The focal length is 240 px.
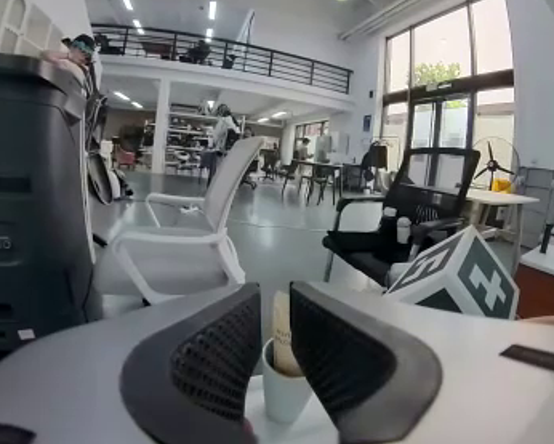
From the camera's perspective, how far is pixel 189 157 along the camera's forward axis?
4891 millimetres

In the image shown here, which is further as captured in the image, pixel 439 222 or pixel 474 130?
pixel 474 130

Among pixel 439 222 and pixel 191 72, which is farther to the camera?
pixel 191 72

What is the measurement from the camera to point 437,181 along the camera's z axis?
1.081 m

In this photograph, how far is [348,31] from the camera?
4.673 metres

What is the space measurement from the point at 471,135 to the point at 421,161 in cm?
341.6

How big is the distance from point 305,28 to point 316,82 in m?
1.461

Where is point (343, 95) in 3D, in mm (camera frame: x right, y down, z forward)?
(1747, -3201, 5484)

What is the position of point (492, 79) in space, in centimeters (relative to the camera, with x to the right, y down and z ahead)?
(355.1, -209.1, 265.8)

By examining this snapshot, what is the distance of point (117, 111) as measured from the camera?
4888mm

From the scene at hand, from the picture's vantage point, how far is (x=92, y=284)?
2.554 ft

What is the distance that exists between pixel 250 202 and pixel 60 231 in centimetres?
326.3

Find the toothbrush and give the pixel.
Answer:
(284,326)

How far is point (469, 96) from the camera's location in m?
3.118

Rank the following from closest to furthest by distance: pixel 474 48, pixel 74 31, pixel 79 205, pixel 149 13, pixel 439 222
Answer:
1. pixel 79 205
2. pixel 439 222
3. pixel 74 31
4. pixel 474 48
5. pixel 149 13

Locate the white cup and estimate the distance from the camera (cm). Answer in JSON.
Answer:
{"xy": [284, 388], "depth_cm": 29.2}

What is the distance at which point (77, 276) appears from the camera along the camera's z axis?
0.656 metres

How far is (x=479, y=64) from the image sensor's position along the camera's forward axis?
9.075ft

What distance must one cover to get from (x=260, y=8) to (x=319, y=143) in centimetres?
366.8
